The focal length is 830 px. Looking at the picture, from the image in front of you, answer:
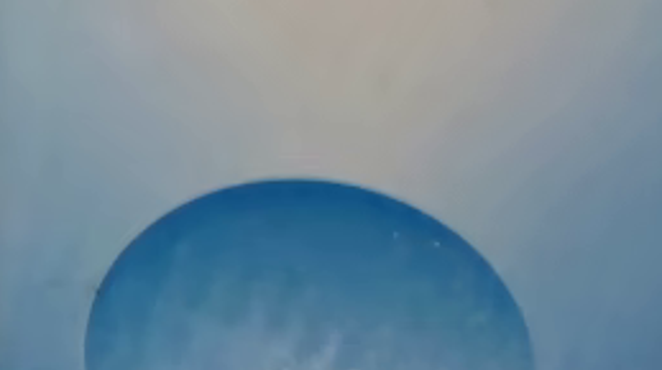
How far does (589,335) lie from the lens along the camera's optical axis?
80mm

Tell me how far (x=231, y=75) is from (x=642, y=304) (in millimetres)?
44

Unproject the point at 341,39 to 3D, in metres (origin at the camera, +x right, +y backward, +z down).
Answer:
(0.001, -0.072, -0.012)

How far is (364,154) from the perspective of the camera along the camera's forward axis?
75 mm

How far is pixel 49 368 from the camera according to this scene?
0.08m

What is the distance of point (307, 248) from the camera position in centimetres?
7.8

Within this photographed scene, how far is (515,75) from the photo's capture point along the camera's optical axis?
0.236ft

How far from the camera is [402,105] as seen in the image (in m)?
0.07

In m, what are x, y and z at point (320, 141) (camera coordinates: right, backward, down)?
(-0.001, -0.075, -0.004)

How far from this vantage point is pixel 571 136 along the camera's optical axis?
7.4 centimetres

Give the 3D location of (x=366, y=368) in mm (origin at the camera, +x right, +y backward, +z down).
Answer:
(4, -82, 18)

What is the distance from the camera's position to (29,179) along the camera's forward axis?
7.6 centimetres

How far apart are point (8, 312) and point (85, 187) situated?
0.02m

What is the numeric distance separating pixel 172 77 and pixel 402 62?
20 millimetres

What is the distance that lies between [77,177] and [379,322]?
0.103ft

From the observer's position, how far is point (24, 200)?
7.7cm
